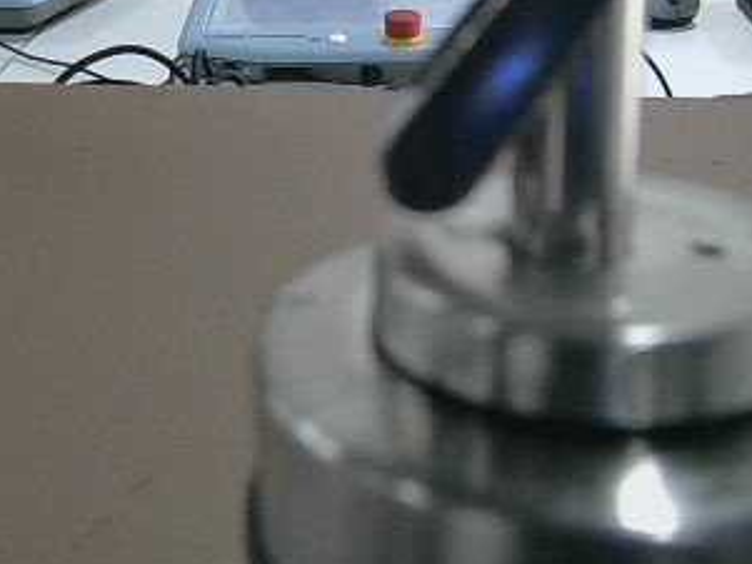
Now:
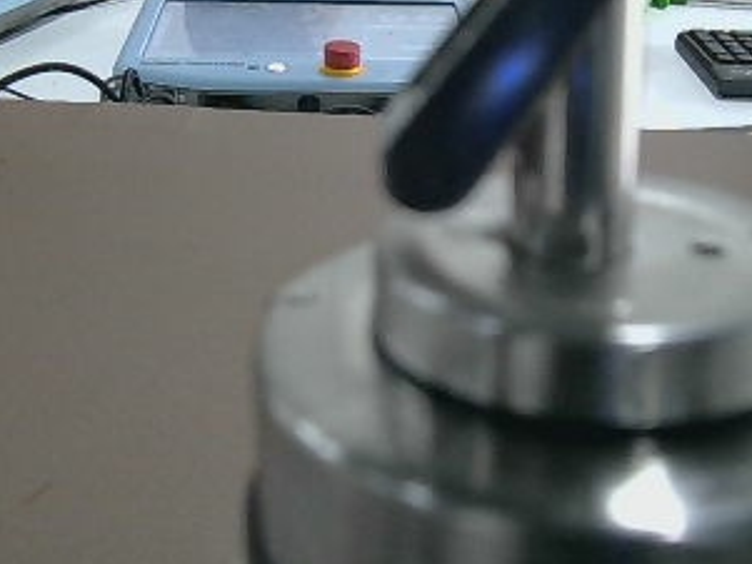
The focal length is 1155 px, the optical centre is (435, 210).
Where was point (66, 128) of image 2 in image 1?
[142, 112]
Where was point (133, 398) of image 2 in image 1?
[224, 386]
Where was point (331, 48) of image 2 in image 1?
[391, 17]
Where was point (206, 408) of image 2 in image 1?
hidden
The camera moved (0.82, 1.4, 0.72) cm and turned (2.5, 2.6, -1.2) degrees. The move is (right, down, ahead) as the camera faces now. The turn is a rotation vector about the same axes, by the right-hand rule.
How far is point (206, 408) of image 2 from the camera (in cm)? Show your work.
Match in image 1: hidden, so can't triangulate
Depth ≈ 38.0 cm
